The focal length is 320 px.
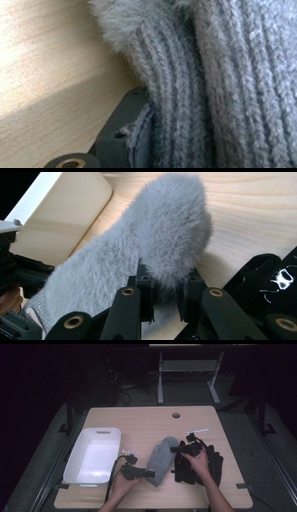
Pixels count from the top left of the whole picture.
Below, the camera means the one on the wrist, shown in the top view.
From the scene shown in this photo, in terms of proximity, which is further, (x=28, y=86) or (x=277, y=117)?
(x=28, y=86)

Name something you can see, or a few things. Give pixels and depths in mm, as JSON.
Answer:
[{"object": "ribbed cuffs", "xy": [244, 155], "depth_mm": 73}]

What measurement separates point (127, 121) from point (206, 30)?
1.17 inches

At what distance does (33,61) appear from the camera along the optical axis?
11.8cm

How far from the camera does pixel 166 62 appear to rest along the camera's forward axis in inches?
3.42

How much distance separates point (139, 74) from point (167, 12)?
0.062 feet

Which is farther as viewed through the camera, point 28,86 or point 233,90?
point 28,86

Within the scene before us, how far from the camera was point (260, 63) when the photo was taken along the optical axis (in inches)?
2.93

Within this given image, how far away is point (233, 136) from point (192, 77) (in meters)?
0.020

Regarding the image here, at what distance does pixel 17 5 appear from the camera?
0.121 meters

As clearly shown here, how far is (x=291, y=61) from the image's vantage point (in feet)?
0.245

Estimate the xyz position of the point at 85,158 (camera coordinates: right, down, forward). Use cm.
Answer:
(-1.3, 1.6, 7.1)

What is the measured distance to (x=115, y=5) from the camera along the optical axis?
0.092m

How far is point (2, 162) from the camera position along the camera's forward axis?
105 mm

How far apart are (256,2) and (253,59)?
15mm

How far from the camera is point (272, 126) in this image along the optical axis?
2.84 inches

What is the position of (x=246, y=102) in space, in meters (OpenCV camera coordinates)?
(0.023, 0.004, 0.074)
